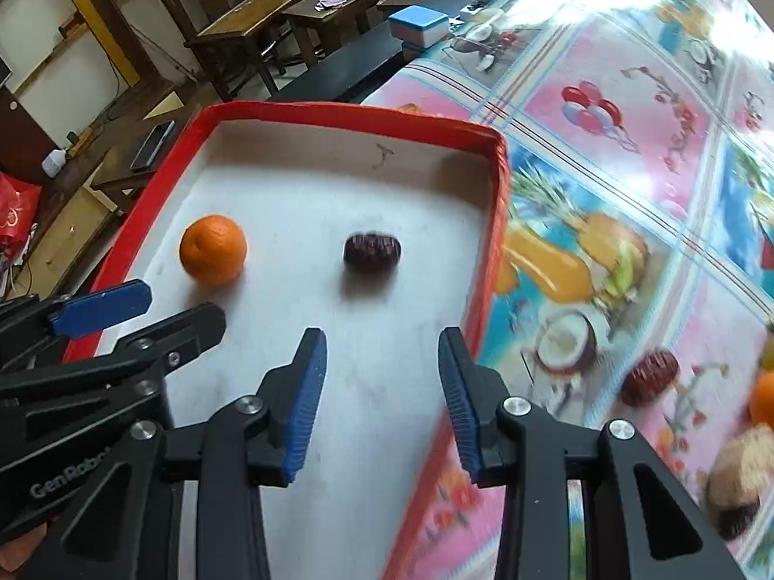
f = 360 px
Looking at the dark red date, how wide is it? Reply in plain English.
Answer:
Probably around 2.6cm.
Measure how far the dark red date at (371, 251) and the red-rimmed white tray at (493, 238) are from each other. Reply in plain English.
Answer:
Roughly 5.3cm in a straight line.
